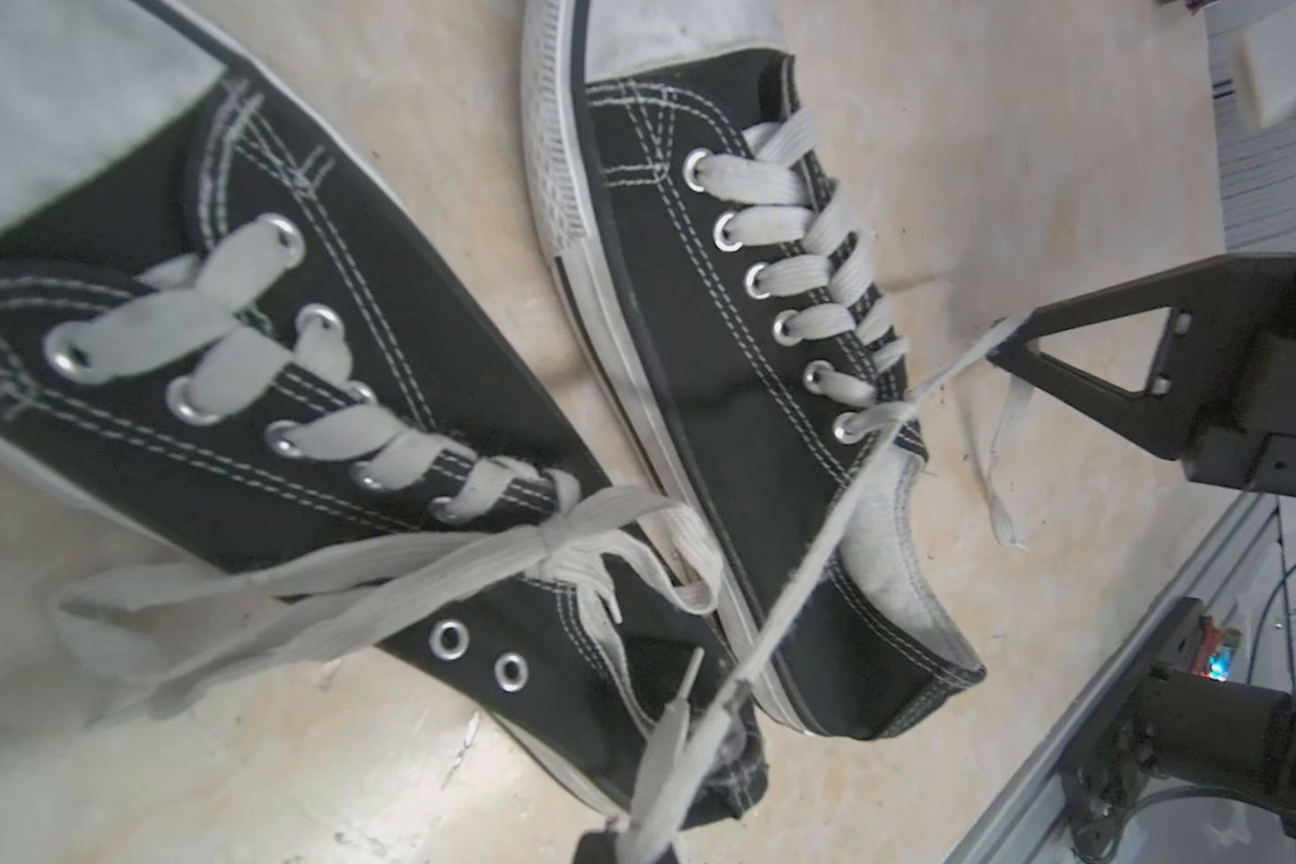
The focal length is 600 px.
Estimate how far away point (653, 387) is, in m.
0.171
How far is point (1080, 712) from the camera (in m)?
0.357
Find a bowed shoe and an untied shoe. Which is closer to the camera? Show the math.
Bowed shoe: at (330, 423), depth: about 11.9 cm
Untied shoe: at (711, 385), depth: about 17.6 cm
Compare the depths: 11.9 < 17.6
Closer: bowed shoe
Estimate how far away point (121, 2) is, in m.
0.101
